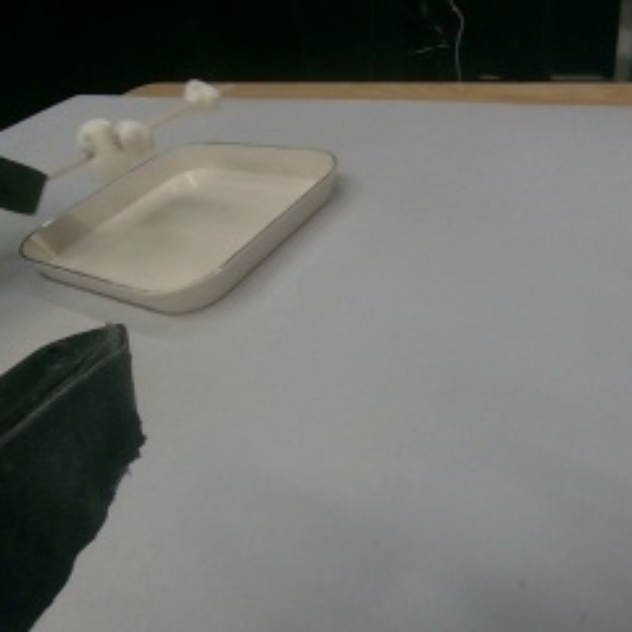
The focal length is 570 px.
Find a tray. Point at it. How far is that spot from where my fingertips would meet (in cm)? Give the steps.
Where the fingertips would meet: at (400, 349), depth ≈ 11.2 cm
Tray: at (164, 240), depth ≈ 33.5 cm
Ahead = object depth − fingertip depth = 33.5 − 11.2 = 22.3 cm
Right of the fingertips ≈ -12.0 cm
Down from the fingertips ≈ -5.0 cm
Total distance = √(ahead² + right² + down²) = √(22.3² + (-12.0)² + (-5.0)²) = 25.8 cm
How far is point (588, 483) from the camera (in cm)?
16.9
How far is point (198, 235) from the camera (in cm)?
33.1
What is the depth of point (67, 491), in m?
0.07
